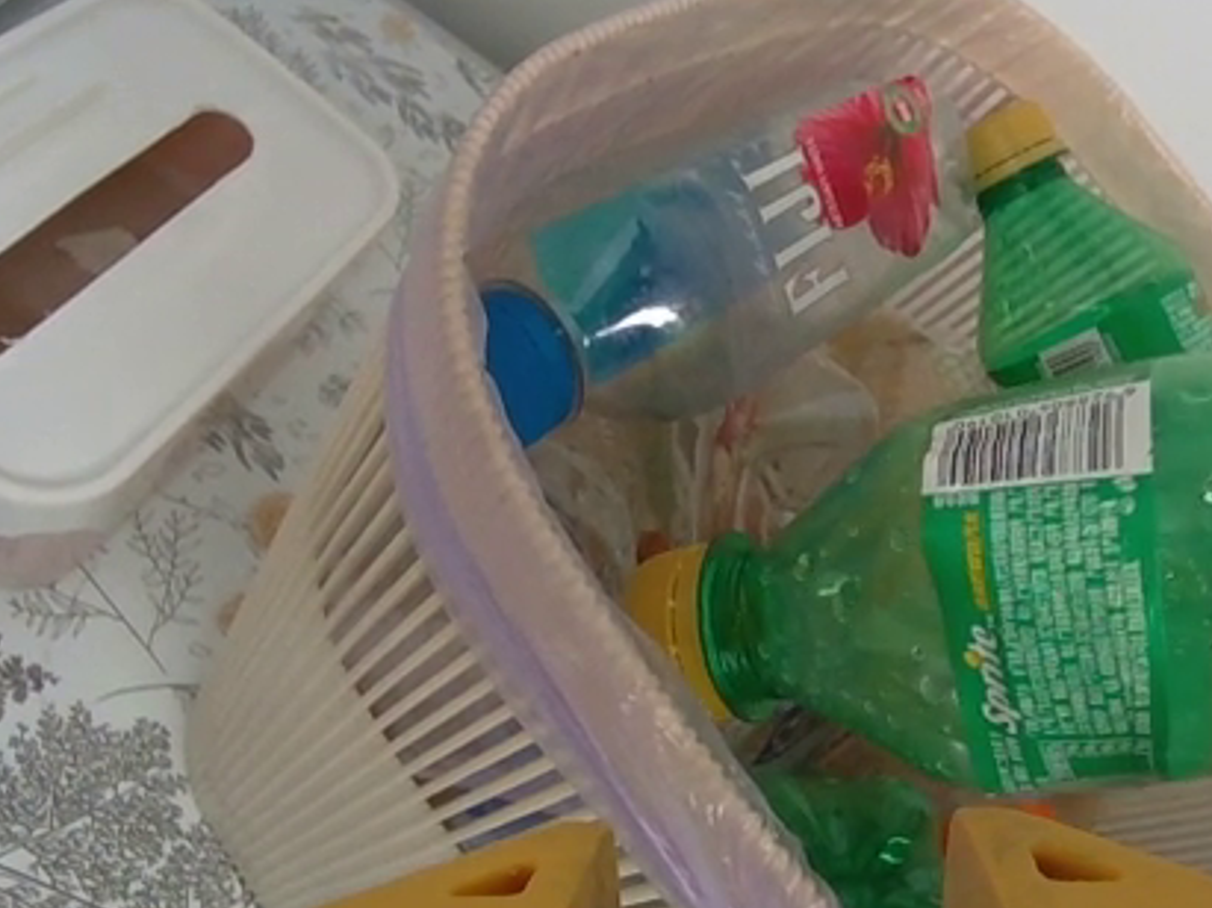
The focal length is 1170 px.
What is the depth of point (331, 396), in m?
0.48
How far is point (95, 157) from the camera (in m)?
0.37
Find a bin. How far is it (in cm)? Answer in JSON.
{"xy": [429, 688], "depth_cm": 21.6}
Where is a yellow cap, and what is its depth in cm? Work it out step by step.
Position in the image: (1012, 137)
Edge pixels: (971, 157), (1050, 118)
Apparent size = sqrt((1050 - 971)**2 + (157 - 118)**2) = 88 px
Actual size ~ 2.5 cm
Depth = focal length * actual size / apparent size = 1170 * 2.5 / 88 = 33.2 cm
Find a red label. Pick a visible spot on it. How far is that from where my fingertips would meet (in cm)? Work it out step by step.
Where the fingertips would meet: pixel (783, 872), depth ~ 9.3 cm
Red label: pixel (868, 151), depth ~ 27.0 cm
Ahead = object depth - fingertip depth = 27.0 - 9.3 = 17.7 cm
Right of the fingertips ~ 2.3 cm
Down from the fingertips ~ -10.2 cm
Distance = sqrt(ahead**2 + right**2 + down**2) = sqrt(17.7**2 + 2.3**2 + (-10.2)**2) = 20.6 cm
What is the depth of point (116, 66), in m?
0.39
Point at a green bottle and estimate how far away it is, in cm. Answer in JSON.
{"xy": [1024, 594], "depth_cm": 15.9}
